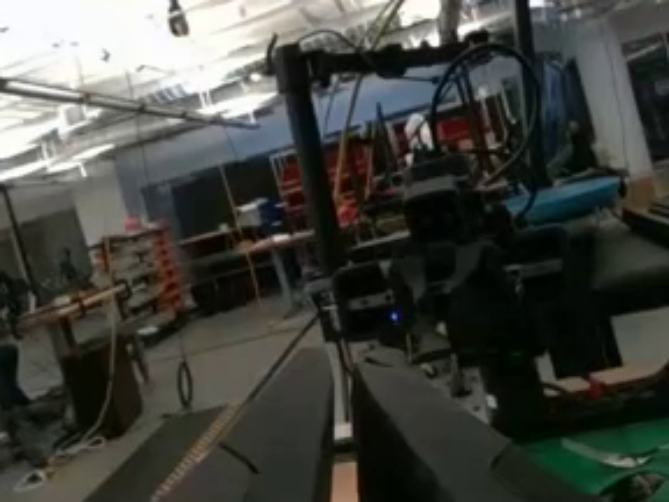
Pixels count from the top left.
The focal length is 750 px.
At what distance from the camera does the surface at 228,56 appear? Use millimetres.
5150mm
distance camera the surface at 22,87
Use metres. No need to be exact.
4.80m
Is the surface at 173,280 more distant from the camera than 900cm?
No
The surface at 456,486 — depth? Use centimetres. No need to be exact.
7cm
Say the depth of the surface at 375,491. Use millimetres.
86mm
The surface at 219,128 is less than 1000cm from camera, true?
Yes
